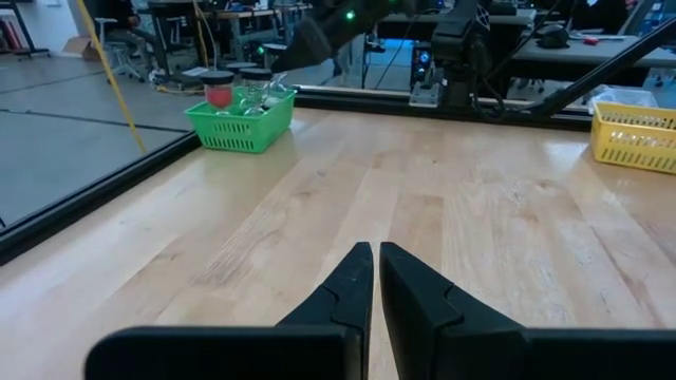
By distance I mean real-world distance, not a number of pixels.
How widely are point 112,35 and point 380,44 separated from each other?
3951 mm

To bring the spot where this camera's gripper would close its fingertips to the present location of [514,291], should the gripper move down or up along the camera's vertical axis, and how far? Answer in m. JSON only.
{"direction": "down", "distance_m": 0.055}

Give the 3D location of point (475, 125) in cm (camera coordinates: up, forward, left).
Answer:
(11.7, 58.1, -23.0)

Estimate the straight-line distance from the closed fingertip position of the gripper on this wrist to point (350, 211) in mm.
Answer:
242

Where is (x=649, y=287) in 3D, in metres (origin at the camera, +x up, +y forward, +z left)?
(-0.072, 0.259, -0.236)

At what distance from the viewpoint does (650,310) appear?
0.788 ft

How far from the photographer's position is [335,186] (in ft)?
1.300

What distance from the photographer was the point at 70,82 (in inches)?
161.44

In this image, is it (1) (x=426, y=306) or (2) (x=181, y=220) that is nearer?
(1) (x=426, y=306)

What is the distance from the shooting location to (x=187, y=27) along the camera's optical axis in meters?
3.718

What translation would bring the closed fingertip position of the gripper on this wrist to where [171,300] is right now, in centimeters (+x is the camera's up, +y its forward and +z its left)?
(-5.9, 13.8, 13.3)

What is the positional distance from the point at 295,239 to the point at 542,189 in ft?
0.950

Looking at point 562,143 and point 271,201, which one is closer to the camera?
point 271,201

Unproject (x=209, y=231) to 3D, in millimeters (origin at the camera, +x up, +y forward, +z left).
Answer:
(-36, 319, 122)

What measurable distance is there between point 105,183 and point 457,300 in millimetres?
412

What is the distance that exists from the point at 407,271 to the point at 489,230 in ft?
0.890

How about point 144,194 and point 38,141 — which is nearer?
point 144,194

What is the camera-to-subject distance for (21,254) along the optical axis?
0.950ft

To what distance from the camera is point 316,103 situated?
66.6 centimetres

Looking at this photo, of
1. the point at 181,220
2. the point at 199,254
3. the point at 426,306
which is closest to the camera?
the point at 426,306

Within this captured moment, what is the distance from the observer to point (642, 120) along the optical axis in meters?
0.486

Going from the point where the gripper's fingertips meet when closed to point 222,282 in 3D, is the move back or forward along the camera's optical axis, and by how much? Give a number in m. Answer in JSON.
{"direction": "forward", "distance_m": 0.154}

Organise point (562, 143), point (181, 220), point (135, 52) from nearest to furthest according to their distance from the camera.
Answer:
1. point (181, 220)
2. point (562, 143)
3. point (135, 52)

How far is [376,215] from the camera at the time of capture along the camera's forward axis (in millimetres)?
344

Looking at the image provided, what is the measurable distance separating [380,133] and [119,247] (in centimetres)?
38.5

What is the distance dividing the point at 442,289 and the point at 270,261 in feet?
0.752

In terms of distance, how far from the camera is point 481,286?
0.853 feet
